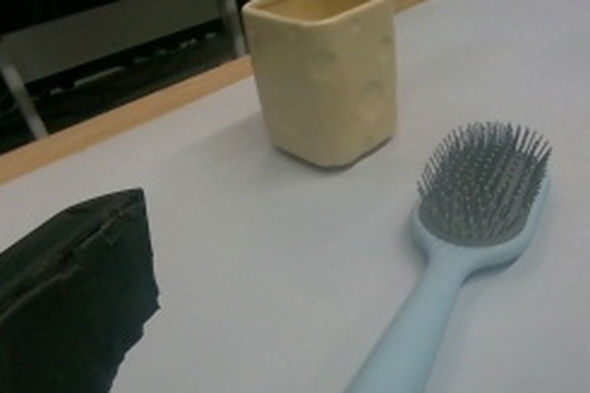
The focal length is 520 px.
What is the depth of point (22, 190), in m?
0.394
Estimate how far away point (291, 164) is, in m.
0.395
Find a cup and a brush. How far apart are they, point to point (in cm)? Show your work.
Cup: at (320, 25), depth ≈ 31.4 cm
Brush: at (485, 178), depth ≈ 30.6 cm
Difference in the image plane ≈ 13.5 cm
Depth difference = 31.4 − 30.6 = 0.8 cm
Distance = √(difference in the image plane² + depth difference²) = √(13.5² + 0.8²) = 13.5 cm
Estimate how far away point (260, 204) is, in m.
0.358
